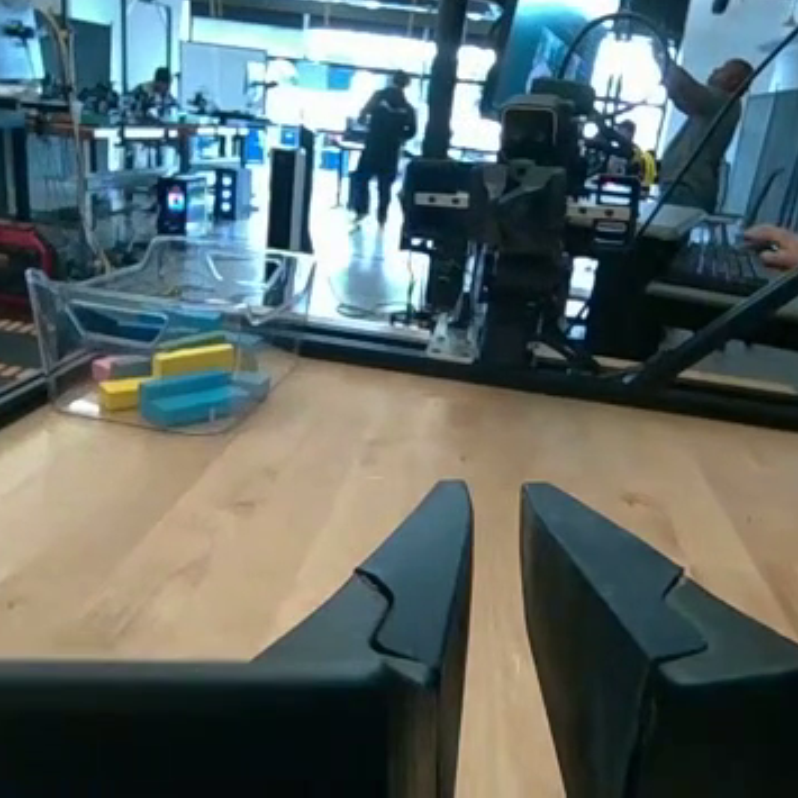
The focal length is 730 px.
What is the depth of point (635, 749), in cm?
6.3
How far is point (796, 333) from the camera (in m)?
1.015
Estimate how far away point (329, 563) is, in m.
0.419
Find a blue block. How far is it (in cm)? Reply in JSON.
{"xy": [192, 407], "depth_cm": 56.9}
